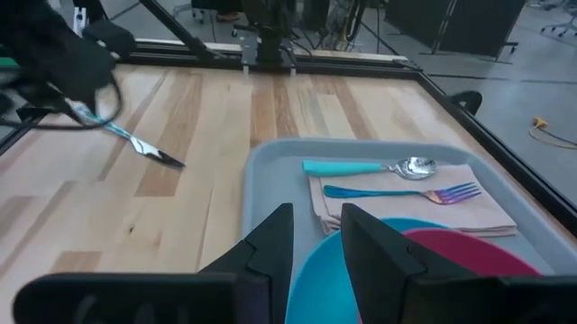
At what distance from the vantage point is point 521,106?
293.2cm

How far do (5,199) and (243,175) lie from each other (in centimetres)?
26.3

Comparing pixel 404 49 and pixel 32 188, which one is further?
pixel 404 49

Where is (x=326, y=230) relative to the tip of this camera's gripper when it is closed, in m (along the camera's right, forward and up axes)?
(0.031, 0.221, -0.056)

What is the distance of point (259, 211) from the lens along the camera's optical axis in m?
0.338

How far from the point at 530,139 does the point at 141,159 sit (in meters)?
3.056

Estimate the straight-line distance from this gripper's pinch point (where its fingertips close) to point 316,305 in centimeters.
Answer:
17.2

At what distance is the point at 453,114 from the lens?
1.944ft

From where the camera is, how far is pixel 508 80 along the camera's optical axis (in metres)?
3.450

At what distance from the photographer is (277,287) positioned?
66 mm

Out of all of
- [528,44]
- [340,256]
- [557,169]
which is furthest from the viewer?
[528,44]

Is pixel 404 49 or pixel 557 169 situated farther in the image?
pixel 404 49

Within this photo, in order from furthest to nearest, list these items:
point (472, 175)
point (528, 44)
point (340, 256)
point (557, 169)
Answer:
point (528, 44) → point (557, 169) → point (472, 175) → point (340, 256)

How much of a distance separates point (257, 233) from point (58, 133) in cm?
48.0

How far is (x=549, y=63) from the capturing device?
12.646ft

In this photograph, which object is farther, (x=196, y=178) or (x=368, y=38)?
(x=368, y=38)

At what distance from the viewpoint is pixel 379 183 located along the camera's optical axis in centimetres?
40.1

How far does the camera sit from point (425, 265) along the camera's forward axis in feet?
0.203

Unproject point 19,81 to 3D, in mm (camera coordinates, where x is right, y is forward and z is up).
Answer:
(-279, 299, 86)

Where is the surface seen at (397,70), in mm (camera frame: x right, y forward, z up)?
(263, 719, 232)

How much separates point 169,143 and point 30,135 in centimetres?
19.5

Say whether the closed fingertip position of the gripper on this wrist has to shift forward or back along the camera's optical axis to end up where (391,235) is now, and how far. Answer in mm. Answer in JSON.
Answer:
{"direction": "back", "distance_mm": 31}

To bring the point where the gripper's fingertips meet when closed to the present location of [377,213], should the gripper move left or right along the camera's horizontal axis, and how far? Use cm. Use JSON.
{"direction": "right", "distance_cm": 9.6}

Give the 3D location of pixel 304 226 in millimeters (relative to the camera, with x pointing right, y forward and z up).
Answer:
(16, 335, -70)

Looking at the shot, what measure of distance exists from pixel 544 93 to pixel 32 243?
437.7 cm

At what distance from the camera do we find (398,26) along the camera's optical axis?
422.7 cm

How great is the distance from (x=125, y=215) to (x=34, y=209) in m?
0.097
